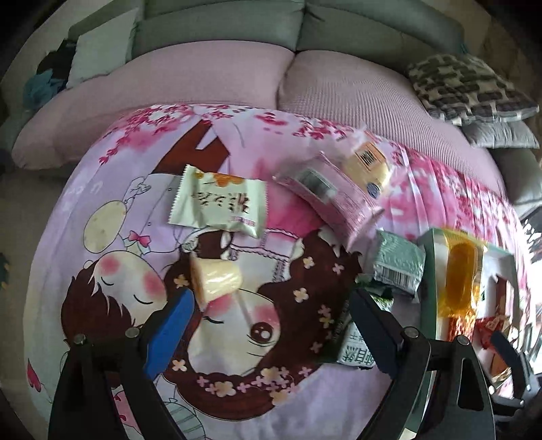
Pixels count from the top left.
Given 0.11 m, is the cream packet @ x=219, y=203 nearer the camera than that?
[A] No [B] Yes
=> A
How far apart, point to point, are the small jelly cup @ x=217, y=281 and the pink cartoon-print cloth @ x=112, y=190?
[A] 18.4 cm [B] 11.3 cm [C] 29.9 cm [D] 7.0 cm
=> A
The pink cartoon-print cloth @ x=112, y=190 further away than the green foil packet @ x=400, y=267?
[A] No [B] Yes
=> B
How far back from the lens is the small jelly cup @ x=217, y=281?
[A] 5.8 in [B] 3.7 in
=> A
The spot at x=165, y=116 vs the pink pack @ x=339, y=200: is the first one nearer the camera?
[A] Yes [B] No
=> B
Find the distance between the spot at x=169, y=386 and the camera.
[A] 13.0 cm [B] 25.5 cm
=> A
